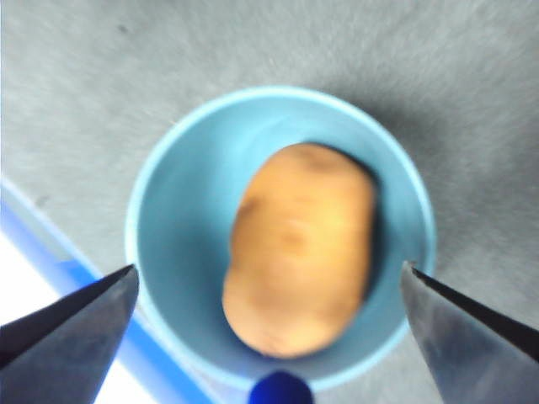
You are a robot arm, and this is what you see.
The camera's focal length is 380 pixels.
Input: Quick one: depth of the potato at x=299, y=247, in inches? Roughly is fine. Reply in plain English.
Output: The camera sees the potato at x=299, y=247 at a depth of 6 inches.
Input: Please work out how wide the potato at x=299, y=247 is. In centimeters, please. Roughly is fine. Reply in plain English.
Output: In reality, the potato at x=299, y=247 is 6 centimeters wide.
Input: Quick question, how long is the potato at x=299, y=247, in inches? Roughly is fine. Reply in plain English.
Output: The length of the potato at x=299, y=247 is about 3 inches.
